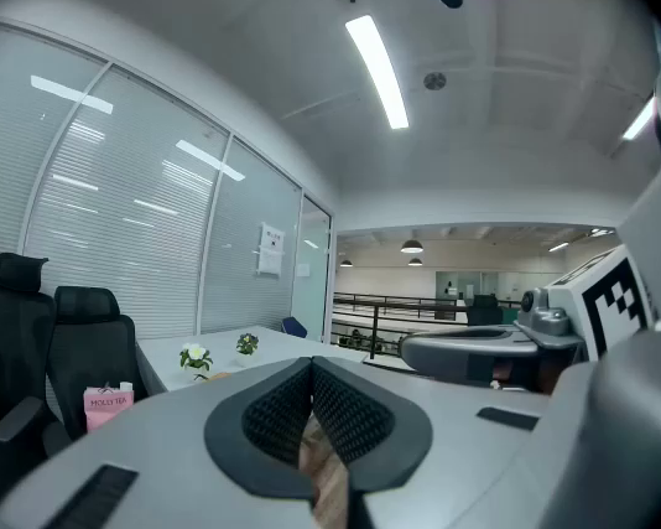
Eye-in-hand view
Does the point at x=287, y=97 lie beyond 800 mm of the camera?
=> yes
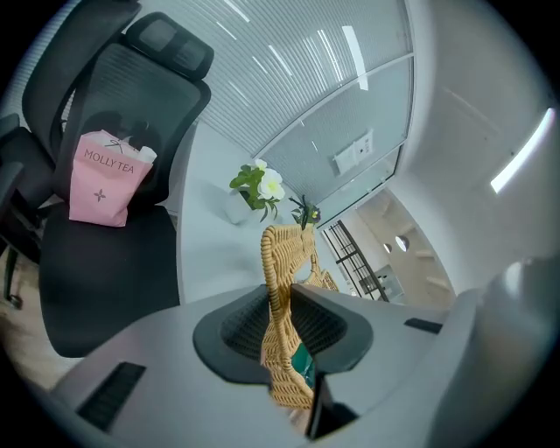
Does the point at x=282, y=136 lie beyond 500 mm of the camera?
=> yes
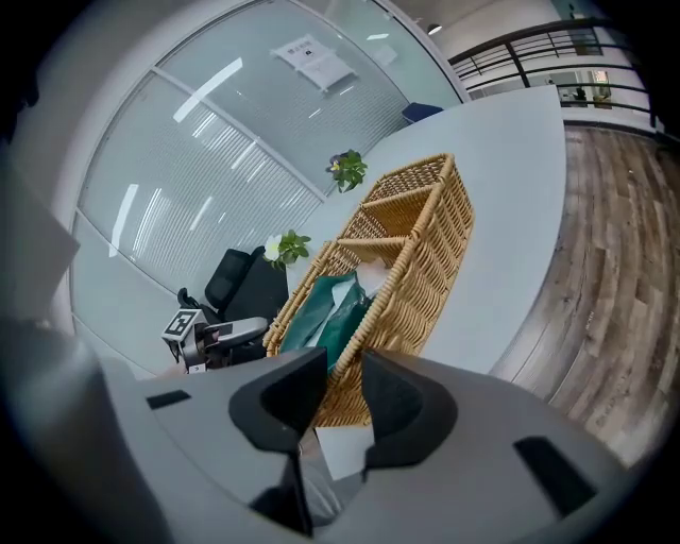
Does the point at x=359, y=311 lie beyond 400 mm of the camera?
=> no
